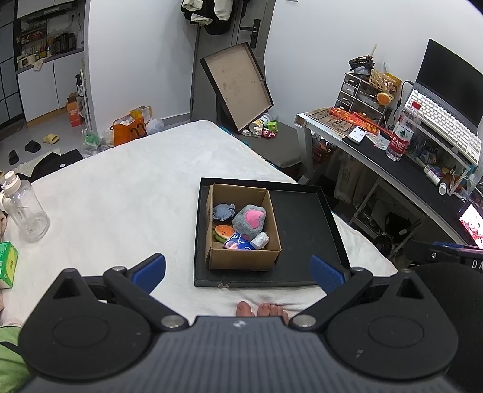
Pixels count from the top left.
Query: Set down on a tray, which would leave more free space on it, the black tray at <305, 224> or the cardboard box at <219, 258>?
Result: the cardboard box
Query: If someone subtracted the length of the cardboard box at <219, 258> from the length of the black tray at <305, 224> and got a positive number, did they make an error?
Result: no
